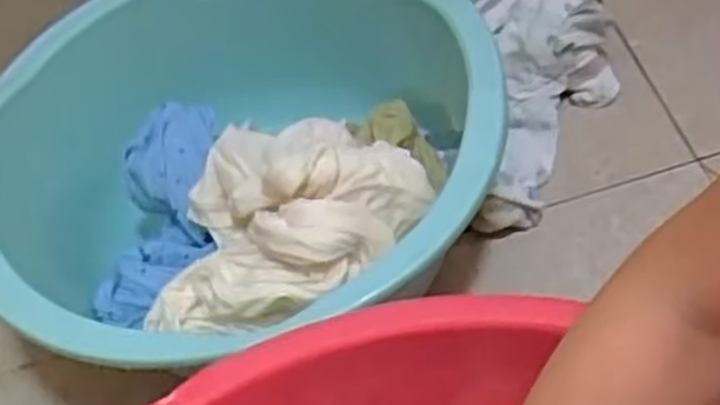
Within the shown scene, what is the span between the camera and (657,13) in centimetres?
84.5

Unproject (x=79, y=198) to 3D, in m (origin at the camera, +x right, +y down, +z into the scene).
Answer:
(-0.220, -0.003, 0.747)

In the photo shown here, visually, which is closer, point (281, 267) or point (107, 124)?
point (281, 267)

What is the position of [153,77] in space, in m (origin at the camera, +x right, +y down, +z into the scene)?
(-0.161, -0.099, 0.740)

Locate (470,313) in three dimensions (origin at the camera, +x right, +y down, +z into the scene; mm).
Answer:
(57, 57, 460)

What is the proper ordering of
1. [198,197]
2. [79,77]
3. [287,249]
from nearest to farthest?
1. [287,249]
2. [198,197]
3. [79,77]

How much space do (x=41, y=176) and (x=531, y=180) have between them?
384 millimetres

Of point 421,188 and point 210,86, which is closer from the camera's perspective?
point 421,188

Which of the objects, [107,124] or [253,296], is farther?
[107,124]

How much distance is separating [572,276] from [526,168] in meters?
0.11

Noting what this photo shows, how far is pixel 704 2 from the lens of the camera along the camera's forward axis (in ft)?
2.79

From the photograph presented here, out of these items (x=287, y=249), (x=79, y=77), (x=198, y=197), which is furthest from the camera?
(x=79, y=77)

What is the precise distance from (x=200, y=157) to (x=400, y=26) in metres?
0.20

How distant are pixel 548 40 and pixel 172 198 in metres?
0.35

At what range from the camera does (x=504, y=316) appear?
45.6 centimetres

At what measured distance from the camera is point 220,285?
57.3 cm

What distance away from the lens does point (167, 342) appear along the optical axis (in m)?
0.53

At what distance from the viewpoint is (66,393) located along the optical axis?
2.311 ft

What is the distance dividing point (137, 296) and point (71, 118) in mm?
164

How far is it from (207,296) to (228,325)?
0.91 inches

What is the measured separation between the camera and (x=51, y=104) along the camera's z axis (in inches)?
28.02

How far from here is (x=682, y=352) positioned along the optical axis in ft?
1.07

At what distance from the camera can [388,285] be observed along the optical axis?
53.2 centimetres
